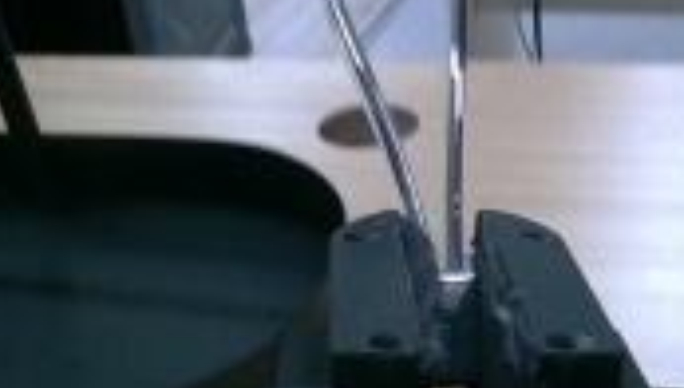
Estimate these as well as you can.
quick q: point [397, 100] farther from cam than point [654, 192]? Return JSON. -> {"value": true}
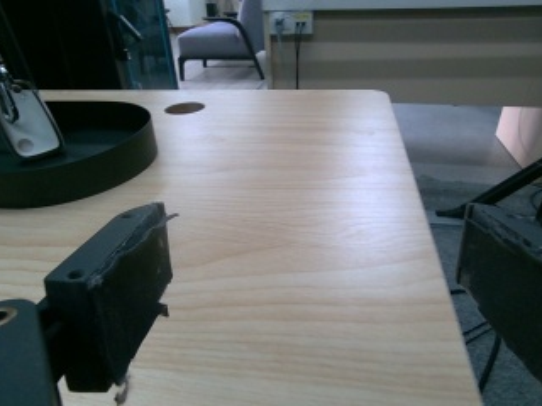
quick q: point [310, 374] farther from cam than point [259, 44]? Return JSON. -> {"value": false}
